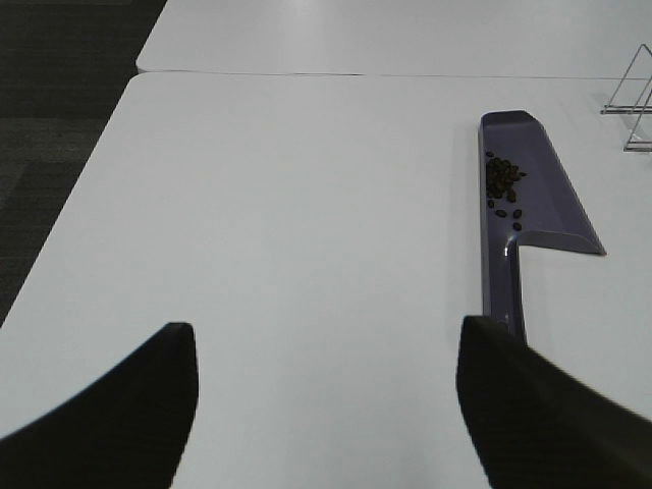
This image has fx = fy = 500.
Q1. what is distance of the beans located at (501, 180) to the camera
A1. Depth: 52.1 cm.

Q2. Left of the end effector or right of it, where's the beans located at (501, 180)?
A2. That's right.

